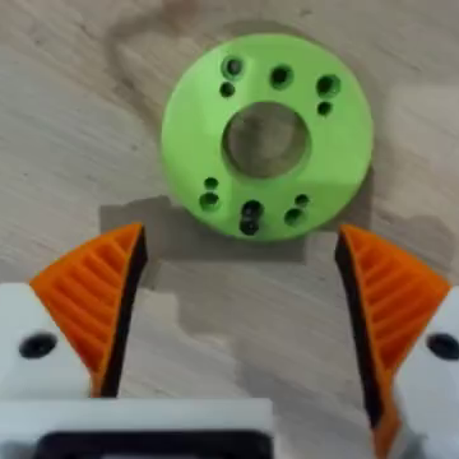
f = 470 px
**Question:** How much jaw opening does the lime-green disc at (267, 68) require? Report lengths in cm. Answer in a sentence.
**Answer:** To fit around the lime-green disc at (267, 68), the fingers should spread 8.7 cm.

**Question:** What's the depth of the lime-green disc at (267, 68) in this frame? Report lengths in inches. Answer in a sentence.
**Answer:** Measured from the camera, the lime-green disc at (267, 68) is 7.2 in away.

